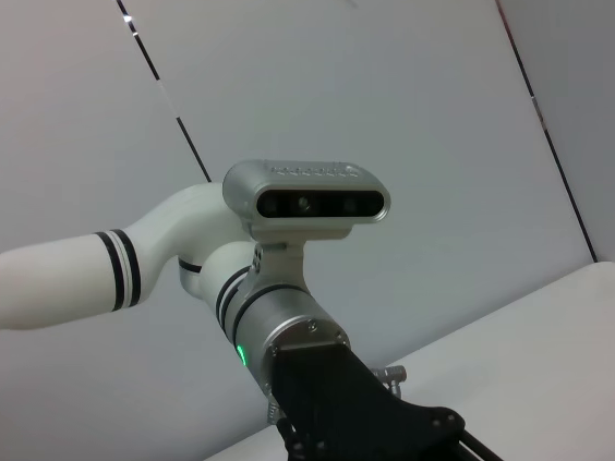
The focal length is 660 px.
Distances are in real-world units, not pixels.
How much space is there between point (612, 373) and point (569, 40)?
13.38 inches

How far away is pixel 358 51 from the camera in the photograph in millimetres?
743

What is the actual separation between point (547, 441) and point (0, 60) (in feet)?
2.00

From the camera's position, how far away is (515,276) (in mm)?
836

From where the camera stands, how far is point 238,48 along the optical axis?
2.336 ft

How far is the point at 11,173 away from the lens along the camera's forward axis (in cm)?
67.2

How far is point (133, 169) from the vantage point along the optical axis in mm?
701

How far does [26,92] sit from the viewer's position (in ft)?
2.17

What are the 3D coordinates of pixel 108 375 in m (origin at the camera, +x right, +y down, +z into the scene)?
(-0.219, 0.160, 0.743)

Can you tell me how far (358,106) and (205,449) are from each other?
43.6 centimetres

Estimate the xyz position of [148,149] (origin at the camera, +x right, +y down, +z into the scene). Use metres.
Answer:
(-0.166, -0.085, 0.701)

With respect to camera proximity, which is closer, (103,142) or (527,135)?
(103,142)

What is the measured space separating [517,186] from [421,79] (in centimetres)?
18.4

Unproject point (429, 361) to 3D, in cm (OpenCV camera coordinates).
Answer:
(14.5, 15.6, 78.5)

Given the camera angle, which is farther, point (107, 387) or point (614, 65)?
point (107, 387)

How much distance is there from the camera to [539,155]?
81.5cm

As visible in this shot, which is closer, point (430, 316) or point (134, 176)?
point (134, 176)

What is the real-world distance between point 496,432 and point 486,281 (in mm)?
263

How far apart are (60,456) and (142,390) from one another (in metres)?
0.11

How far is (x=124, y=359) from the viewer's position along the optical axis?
2.440 feet

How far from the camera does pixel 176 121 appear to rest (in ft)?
2.31
